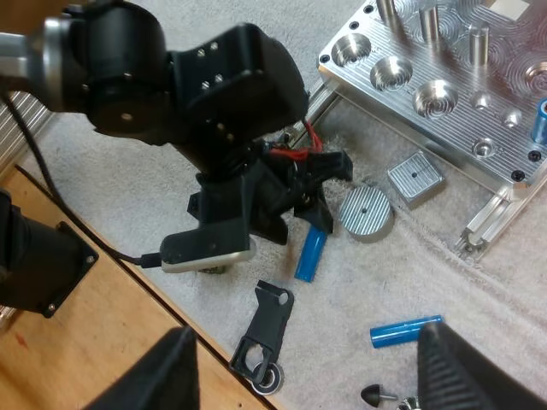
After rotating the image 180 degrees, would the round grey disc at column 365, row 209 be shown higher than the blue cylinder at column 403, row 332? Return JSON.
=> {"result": "no"}
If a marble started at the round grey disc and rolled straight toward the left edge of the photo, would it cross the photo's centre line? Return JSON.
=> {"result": "yes"}
